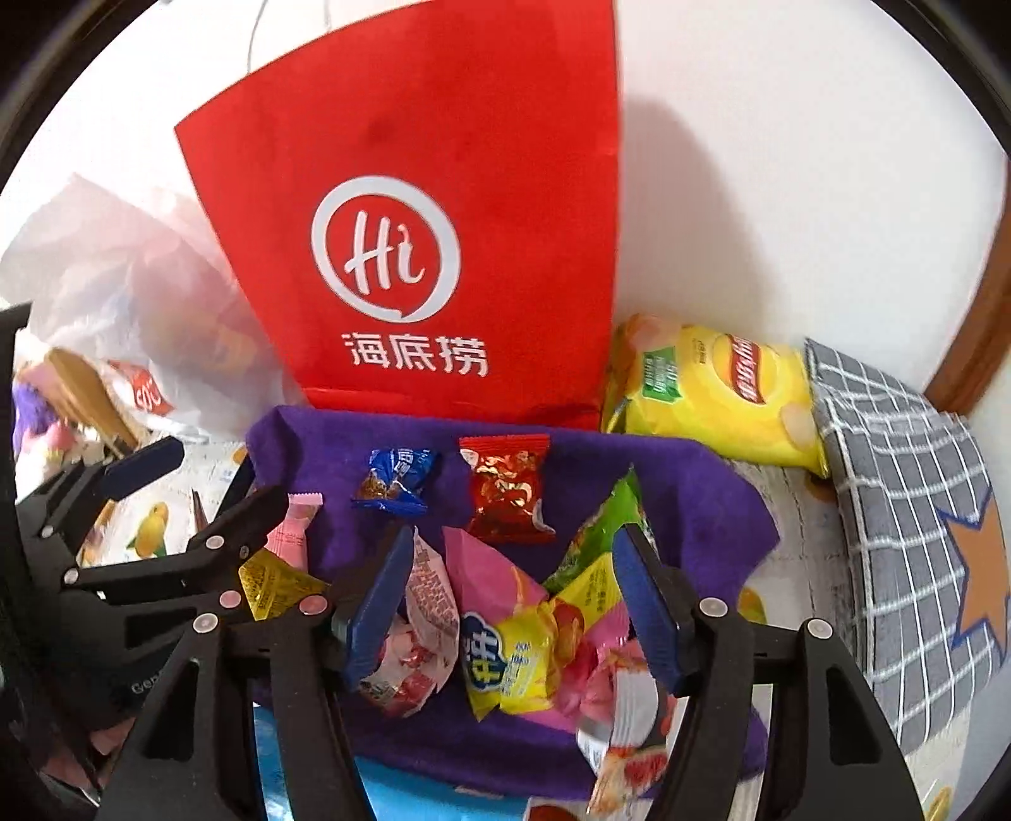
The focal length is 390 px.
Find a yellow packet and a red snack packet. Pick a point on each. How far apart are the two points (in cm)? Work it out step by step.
Yellow packet: pixel (725, 391), depth ~ 24.3 cm
Red snack packet: pixel (507, 491), depth ~ 22.7 cm
Offset in the image plane ~ 16.4 cm
Depth offset = 24.3 - 22.7 = 1.6 cm
Distance = sqrt(offset in the image plane**2 + depth offset**2) = sqrt(16.4**2 + 1.6**2) = 16.5 cm
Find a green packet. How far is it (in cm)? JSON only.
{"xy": [623, 508], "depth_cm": 17.8}
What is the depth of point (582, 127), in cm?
10.7
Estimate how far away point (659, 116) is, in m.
0.18
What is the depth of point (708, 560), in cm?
19.2
